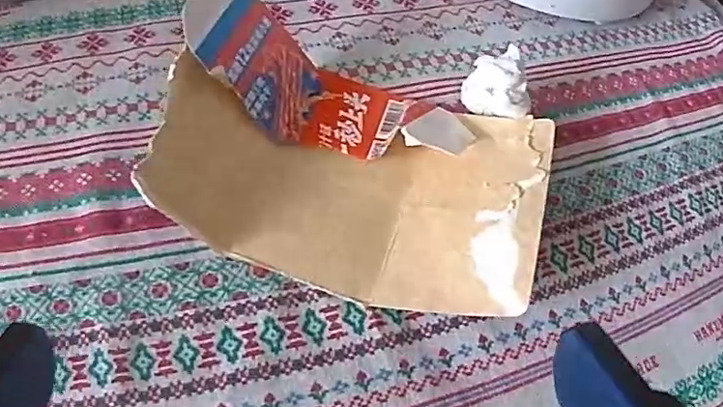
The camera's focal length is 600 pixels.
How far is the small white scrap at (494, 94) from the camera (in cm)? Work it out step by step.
Real size ≈ 3.2 cm
Edge pixels: (486, 55), (499, 116)
Size in the image = sqrt((499 - 486)^2 + (116 - 55)^2) = 62 px
Distance = focal length * real size / size in the image = 600 * 3.2 / 62 = 31.0 cm
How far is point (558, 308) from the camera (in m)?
0.252
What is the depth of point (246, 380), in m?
0.223
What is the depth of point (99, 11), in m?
0.349
